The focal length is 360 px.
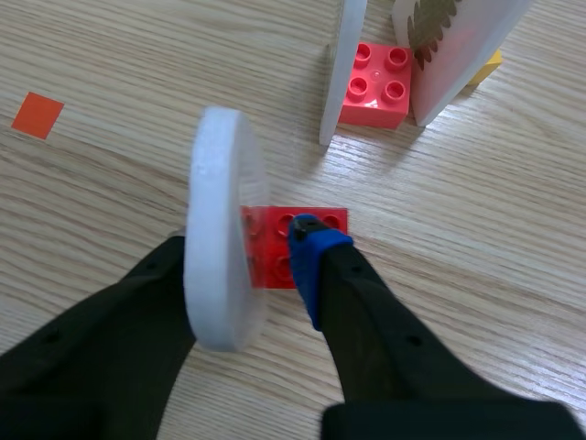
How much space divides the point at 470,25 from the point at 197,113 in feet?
0.407

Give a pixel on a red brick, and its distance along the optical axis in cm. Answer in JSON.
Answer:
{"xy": [377, 84], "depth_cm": 16.2}

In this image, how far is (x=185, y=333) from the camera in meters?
0.104

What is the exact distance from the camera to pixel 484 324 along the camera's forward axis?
167 millimetres

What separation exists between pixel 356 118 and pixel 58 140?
147 mm

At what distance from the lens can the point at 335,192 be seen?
0.174m

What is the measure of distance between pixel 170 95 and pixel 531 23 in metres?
0.194

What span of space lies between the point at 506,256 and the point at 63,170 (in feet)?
0.719

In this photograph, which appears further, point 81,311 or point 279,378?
point 279,378

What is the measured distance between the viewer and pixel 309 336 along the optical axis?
165 mm

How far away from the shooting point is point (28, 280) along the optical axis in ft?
0.542

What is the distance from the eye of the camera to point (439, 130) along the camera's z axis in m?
0.180

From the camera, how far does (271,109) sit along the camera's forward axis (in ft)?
0.587

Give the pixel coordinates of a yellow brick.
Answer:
(490,67)

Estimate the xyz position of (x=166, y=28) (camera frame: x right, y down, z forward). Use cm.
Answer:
(-6.8, -9.8, 18.3)

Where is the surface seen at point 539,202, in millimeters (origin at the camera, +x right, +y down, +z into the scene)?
(120, -8, 176)

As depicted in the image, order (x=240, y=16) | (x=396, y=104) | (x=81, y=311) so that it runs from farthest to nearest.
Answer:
(x=240, y=16), (x=396, y=104), (x=81, y=311)

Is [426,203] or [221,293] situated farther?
[426,203]

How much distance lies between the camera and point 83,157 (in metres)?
0.174
